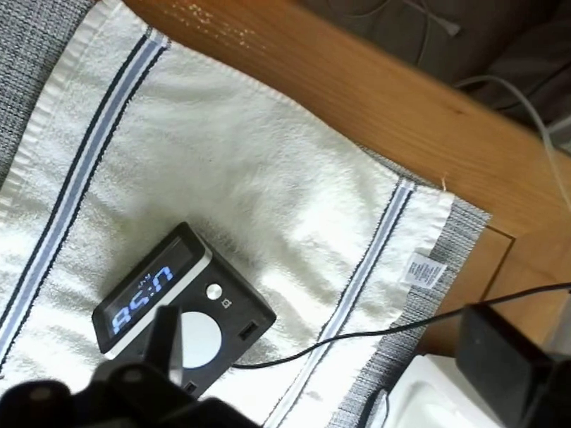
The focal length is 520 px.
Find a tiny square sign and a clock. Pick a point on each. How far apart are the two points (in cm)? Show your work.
Tiny square sign: at (225, 303), depth ~ 33.7 cm
Clock: at (194, 304), depth ~ 33.3 cm
Gap across the image ~ 2.0 cm
Depth gap = 33.7 - 33.3 = 0.4 cm
Straight-line distance = sqrt(gap across the image**2 + depth gap**2) = sqrt(2.0**2 + 0.4**2) = 2.0 cm
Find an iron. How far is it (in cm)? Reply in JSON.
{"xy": [437, 405], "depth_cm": 39.3}
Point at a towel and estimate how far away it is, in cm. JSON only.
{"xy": [235, 154], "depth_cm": 37.8}
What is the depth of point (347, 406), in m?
0.453
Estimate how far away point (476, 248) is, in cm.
43.7
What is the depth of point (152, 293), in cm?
34.7
